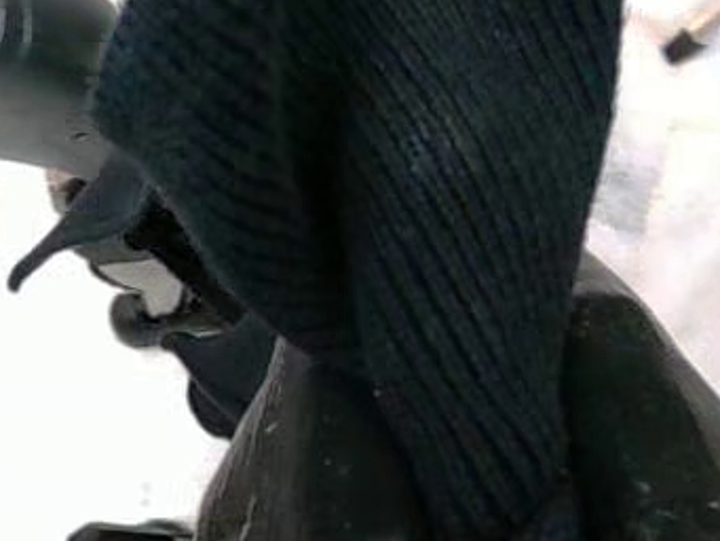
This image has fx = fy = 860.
[request] How far does the camera sit from the surface at 13,337? No need to be exact.
[reply] 89 cm
[request] What's the camera depth reading for the surface at 64,478? No need to be exact.
[reply] 84 cm
[request] What distance separates the surface at 115,353 from the camera? No need to be exact.
[reply] 87 cm
[request] quick check: the surface at 501,305 or the surface at 123,472 closer to cam?
[reply] The surface at 501,305
[request] What's the straight distance from the surface at 501,305 over to the surface at 123,472? No need to be exact.
[reply] 83 cm
[request] What distance is the surface at 60,415 from the camera at? No need to be exact.
[reply] 86 cm
[request] Distance of the surface at 32,432 relative to the surface at 13,337? No need to be exact.
[reply] 10 cm
